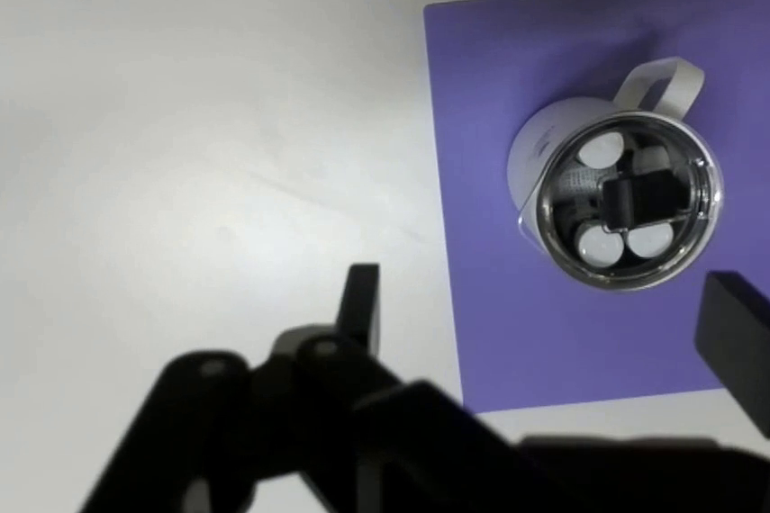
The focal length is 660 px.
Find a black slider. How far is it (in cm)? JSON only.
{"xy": [647, 198], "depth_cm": 31.4}
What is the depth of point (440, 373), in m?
0.434
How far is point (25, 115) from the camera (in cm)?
38.8
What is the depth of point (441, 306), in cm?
42.2
